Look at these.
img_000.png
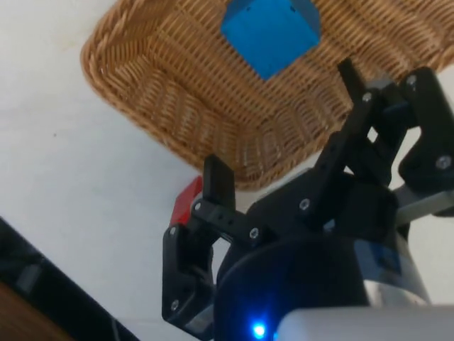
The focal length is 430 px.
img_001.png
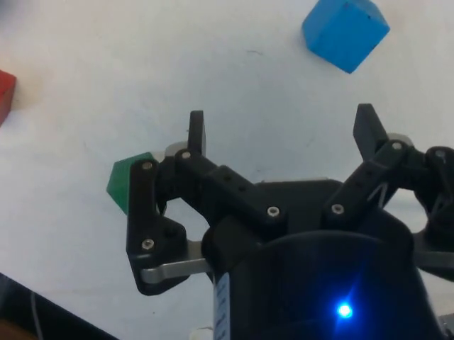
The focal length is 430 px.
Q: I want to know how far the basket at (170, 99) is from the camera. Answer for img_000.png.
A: 38.5 centimetres
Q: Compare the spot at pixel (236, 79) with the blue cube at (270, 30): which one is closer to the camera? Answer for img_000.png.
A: The blue cube at (270, 30)
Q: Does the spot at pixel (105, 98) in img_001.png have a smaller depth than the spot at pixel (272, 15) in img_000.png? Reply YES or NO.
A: NO
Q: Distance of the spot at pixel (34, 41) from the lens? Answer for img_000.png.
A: 39.3 centimetres
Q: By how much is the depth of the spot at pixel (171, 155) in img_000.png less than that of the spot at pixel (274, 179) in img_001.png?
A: 7.4 centimetres
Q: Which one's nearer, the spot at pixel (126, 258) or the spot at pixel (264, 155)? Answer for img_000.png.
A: The spot at pixel (264, 155)
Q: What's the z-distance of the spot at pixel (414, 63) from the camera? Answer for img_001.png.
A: 43.4 centimetres
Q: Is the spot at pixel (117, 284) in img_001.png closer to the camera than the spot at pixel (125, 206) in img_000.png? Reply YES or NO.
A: NO
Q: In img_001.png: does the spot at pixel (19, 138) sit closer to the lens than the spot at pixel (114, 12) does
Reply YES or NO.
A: NO
